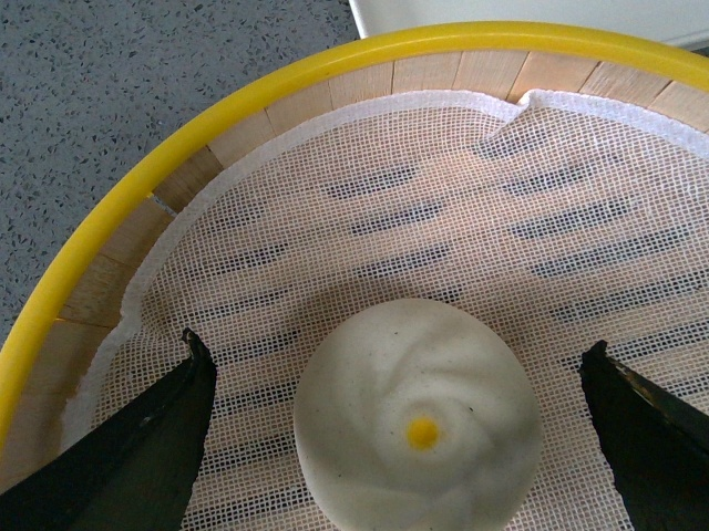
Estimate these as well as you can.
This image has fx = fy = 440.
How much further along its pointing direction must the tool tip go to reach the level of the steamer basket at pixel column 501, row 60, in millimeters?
47 mm
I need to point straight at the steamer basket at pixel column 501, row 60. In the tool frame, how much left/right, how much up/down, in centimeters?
Right: 2.9 cm / up: 6.0 cm
